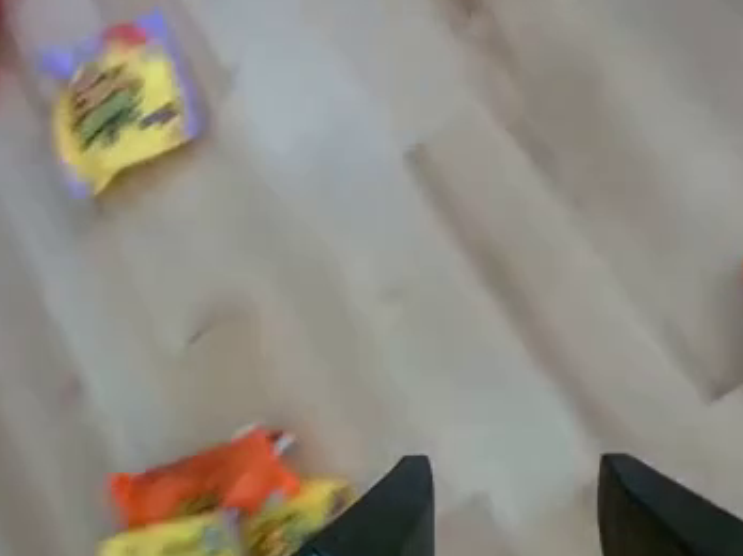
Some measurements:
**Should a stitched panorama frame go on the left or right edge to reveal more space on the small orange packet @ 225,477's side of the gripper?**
left

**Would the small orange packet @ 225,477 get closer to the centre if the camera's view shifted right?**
no

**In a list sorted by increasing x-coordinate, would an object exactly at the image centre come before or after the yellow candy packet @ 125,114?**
after

